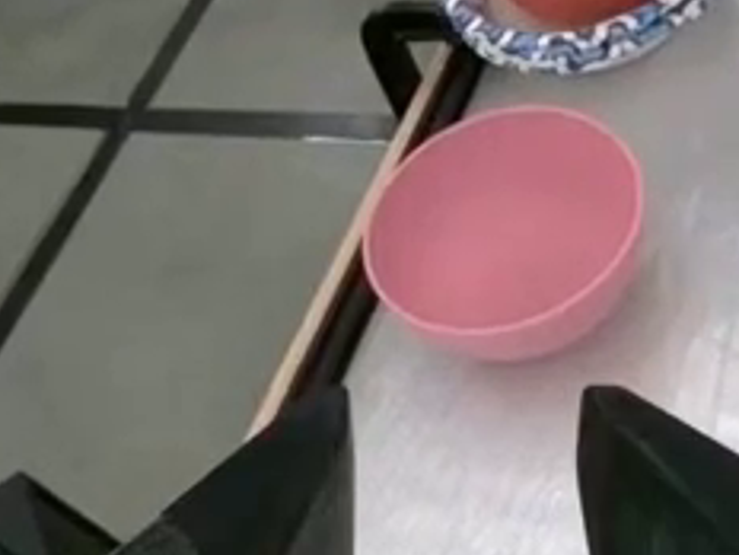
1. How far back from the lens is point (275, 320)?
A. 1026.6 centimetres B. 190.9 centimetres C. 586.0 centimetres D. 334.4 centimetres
B. 190.9 centimetres
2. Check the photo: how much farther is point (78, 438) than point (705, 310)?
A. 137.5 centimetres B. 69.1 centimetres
A. 137.5 centimetres
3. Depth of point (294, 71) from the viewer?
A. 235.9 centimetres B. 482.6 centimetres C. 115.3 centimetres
A. 235.9 centimetres
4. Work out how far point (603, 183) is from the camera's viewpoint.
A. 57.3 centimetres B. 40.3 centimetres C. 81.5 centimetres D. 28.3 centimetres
A. 57.3 centimetres
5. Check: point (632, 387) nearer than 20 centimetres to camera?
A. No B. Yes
A. No
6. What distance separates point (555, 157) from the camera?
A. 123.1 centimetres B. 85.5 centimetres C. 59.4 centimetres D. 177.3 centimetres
C. 59.4 centimetres
